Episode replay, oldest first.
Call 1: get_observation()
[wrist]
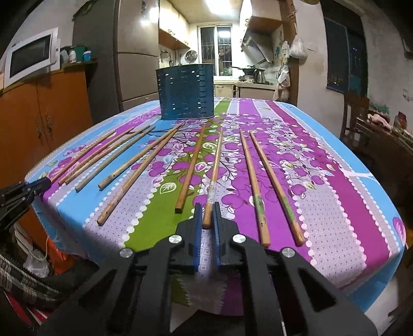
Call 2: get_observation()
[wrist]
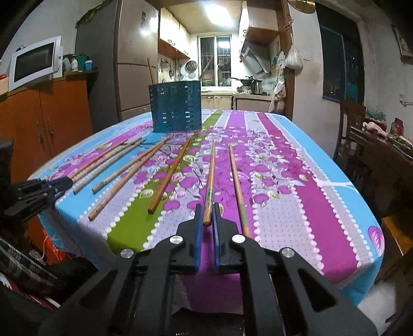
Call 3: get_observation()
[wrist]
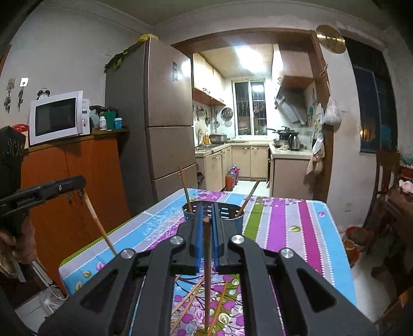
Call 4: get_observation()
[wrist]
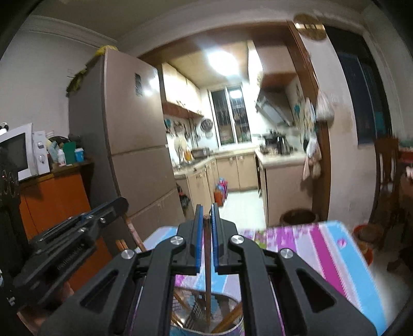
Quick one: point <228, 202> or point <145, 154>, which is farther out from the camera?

Point <228, 202>

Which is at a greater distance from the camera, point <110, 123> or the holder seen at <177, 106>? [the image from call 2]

Point <110, 123>

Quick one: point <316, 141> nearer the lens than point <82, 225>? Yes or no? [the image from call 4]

No

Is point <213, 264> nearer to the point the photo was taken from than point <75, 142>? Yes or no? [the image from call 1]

Yes

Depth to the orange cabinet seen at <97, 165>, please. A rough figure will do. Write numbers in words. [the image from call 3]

Thirty-three inches

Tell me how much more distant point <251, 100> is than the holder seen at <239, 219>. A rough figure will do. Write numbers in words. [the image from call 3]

One hundred seventeen inches

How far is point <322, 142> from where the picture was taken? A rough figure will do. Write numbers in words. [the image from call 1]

Ten inches

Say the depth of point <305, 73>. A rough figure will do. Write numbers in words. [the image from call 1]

Forty-three inches

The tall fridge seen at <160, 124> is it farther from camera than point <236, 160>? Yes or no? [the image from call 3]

No

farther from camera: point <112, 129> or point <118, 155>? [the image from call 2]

Point <112, 129>

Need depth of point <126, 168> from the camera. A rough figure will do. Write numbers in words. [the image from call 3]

Forty-four inches

